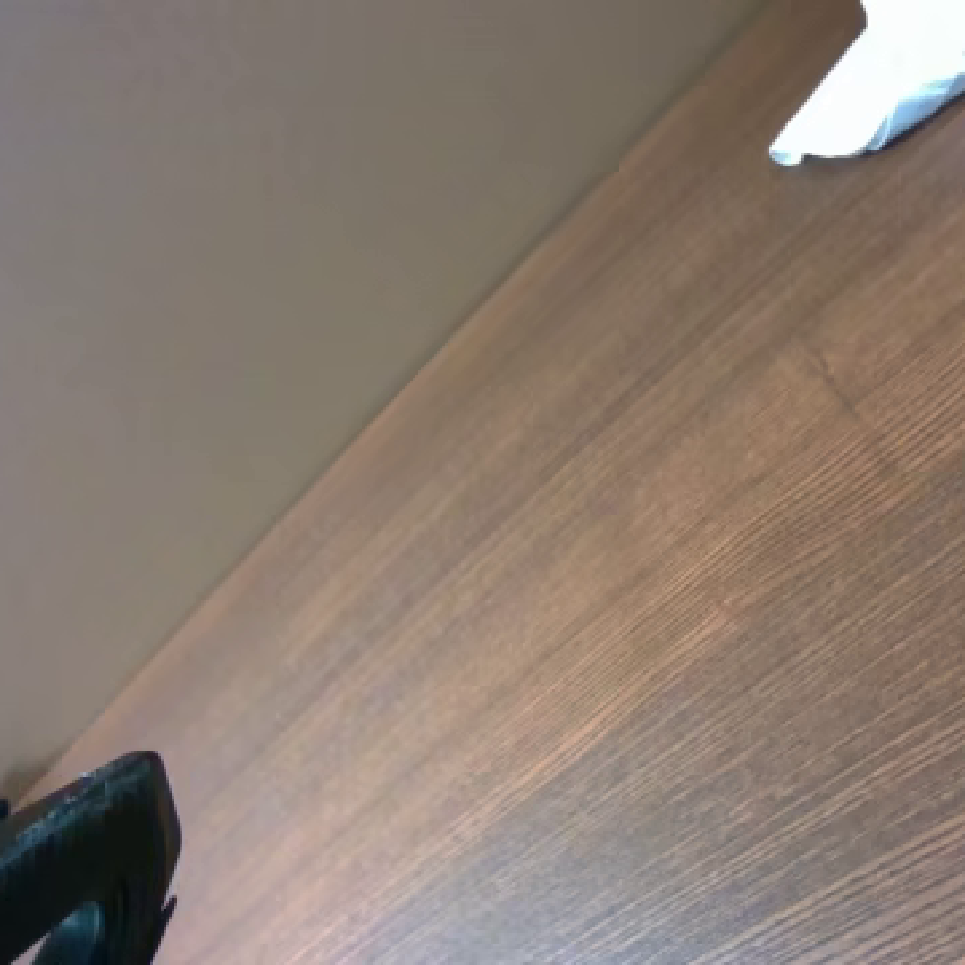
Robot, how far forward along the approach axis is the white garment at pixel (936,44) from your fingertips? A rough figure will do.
Roughly 34 centimeters.
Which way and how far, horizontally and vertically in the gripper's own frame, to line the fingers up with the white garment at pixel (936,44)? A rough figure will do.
14 centimeters to the right; 9 centimeters up.
